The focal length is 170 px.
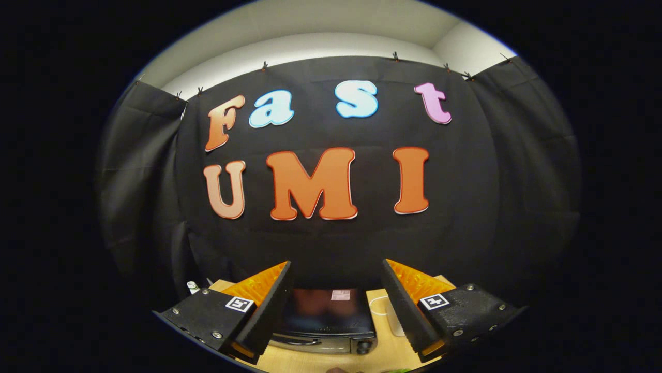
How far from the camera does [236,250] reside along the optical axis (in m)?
0.69

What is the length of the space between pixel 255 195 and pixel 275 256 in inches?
12.46

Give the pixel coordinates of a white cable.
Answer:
(379, 306)

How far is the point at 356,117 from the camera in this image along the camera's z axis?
1.977ft

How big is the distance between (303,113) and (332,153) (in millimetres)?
239

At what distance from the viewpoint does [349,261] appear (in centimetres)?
64.2

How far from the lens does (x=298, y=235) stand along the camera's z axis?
0.65 m

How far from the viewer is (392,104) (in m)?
0.59

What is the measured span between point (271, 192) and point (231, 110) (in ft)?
1.79

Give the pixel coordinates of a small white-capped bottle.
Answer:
(193, 286)

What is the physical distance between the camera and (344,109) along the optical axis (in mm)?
605

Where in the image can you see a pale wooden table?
(382, 352)

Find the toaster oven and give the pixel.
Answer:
(328,321)

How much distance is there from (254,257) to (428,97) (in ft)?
3.88

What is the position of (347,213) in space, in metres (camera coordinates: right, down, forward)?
(0.044, 0.087, 0.630)

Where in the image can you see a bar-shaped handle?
(304, 342)

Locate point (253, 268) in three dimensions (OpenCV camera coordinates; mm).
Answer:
(-403, 422, 683)

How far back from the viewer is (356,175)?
0.62 metres

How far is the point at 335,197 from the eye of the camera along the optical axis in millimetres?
627
